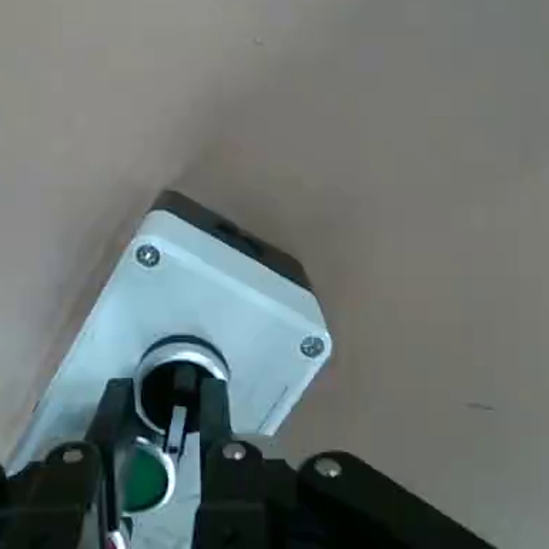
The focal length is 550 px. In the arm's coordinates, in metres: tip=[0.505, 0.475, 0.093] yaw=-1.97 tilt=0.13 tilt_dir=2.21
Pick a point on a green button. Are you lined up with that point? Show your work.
Green button: at (146, 479)
Spot straight below the gripper: (171, 401)
Error right in the image: about -0.008 m
Error up in the image: about -0.027 m
Image right, in the arm's axes = (cos(yaw), sin(yaw)) = (cos(-1.97), sin(-1.97)) = (-0.389, -0.921)
Image up, in the arm's axes = (-sin(yaw), cos(yaw)) = (0.921, -0.389)
Move = error right * image right + error up * image up = -0.008 * (-0.389, -0.921) + (-0.027) * (0.921, -0.389) = (-0.022, 0.018) m
Goal = tip + move = (0.505, 0.475) + (-0.022, 0.018) = (0.483, 0.493) m
Distance to move = sqrt((-0.022)^2 + 0.018^2) = 0.028 m
Lined up (within 0.02 m)? 0.028 >= 0.02, so no
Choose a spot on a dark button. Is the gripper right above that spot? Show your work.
Dark button: at (180, 367)
Spot straight below the gripper: (171, 401)
Error right in the image: about 0.002 m
Error up in the image: about 0.010 m
Image right, in the arm's axes = (cos(yaw), sin(yaw)) = (cos(-1.97), sin(-1.97)) = (-0.389, -0.921)
Image up, in the arm's axes = (-sin(yaw), cos(yaw)) = (0.921, -0.389)
Move = error right * image right + error up * image up = 0.002 * (-0.389, -0.921) + 0.010 * (0.921, -0.389) = (0.008, -0.006) m
Goal = tip + move = (0.505, 0.475) + (0.008, -0.006) = (0.513, 0.469) m
Distance to move = sqrt(0.008^2 + (-0.006)^2) = 0.010 m
Lined up (within 0.02 m)? 0.010 < 0.02, so yes
